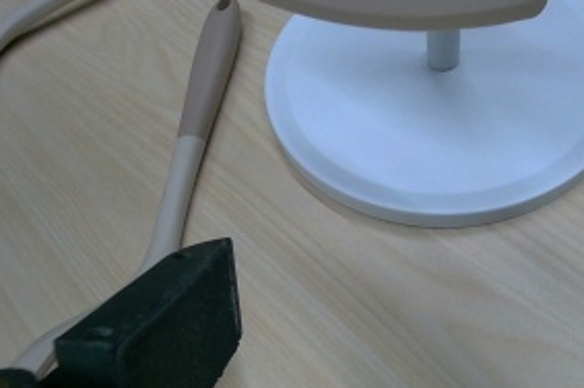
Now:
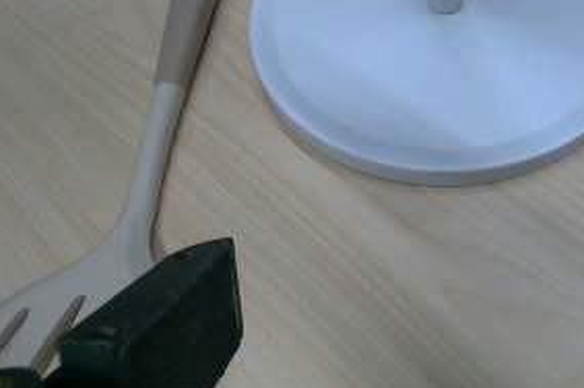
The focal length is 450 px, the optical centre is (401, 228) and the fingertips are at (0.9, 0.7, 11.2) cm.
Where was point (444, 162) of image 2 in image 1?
[444, 205]
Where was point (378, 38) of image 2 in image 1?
[382, 93]
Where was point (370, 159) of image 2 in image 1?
[375, 203]
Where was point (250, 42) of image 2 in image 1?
[265, 96]
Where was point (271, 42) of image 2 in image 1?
[284, 96]
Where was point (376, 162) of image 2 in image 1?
[380, 205]
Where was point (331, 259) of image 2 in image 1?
[340, 296]
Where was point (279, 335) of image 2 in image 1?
[292, 368]
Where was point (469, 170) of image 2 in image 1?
[467, 212]
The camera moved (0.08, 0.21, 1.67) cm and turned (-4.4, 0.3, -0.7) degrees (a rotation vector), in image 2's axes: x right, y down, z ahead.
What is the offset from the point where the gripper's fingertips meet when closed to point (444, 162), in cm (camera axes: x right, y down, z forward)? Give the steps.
In image 1: (444, 205)
Lens distortion: small
Without the rotation = (444, 205) rotated by (4.4, -0.3, 0.7) degrees = (442, 171)
Shift in y = 171 - 162 = 9 px, too small to triangulate
Depth ~ 19.9 cm
Right of the camera = (x - centre x) * depth / focal length = (444 - 401) * 19.9 / 450 = 1.9 cm
Down from the camera = (y - centre y) * depth / focal length = (162 - 228) * 19.9 / 450 = -2.9 cm
From the fingertips = (right, down, depth) - fingertips = (1.9, -2.9, 19.9) - (0.9, 0.7, 11.2) = (1.0, -3.6, 8.7) cm
Between the fingers? no
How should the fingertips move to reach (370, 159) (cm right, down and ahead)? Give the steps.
In image 1: (375, 203)
Lens distortion: small
Without the rotation = (375, 203) rotated by (4.4, -0.3, 0.7) degrees = (373, 168)
Shift in y = 168 - 159 = 9 px, too small to triangulate
Depth ~ 20.1 cm
Right of the camera = (x - centre x) * depth / focal length = (370 - 401) * 20.1 / 450 = -1.4 cm
Down from the camera = (y - centre y) * depth / focal length = (159 - 228) * 20.1 / 450 = -3.1 cm
From the fingertips = (right, down, depth) - fingertips = (-1.4, -3.1, 20.1) - (0.9, 0.7, 11.2) = (-2.3, -3.8, 8.9) cm
Between the fingers? no
